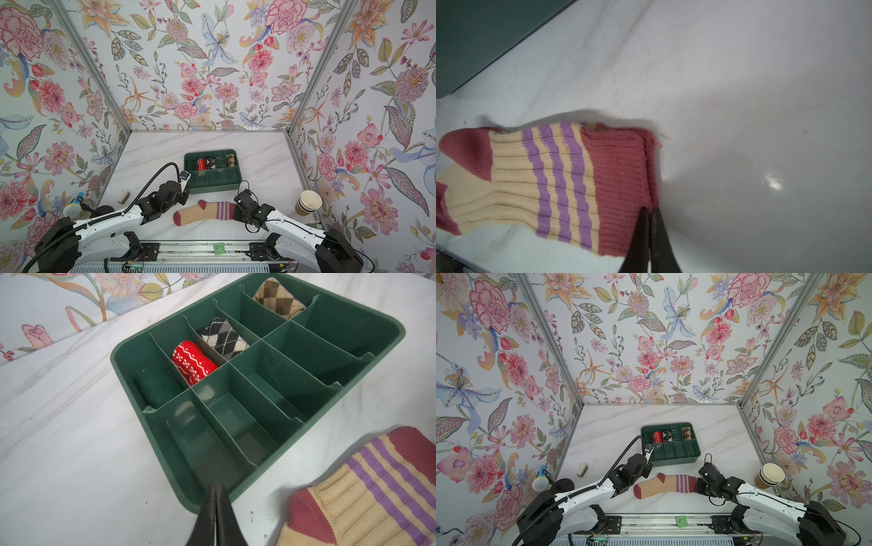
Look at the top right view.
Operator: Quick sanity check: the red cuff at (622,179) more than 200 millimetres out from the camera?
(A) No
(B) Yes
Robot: A
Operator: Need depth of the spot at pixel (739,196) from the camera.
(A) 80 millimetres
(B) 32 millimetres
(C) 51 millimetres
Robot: A
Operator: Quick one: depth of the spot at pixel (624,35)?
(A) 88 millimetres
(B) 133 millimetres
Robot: A
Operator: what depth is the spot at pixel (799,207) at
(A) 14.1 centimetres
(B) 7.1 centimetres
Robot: B
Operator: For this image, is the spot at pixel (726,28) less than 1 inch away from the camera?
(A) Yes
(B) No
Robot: B
